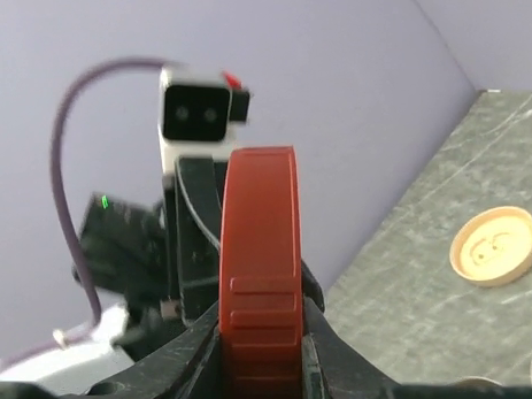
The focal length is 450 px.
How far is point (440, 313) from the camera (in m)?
0.619
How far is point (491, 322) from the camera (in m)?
0.554
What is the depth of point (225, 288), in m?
0.113
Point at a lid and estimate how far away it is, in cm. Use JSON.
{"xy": [494, 250], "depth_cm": 60.3}
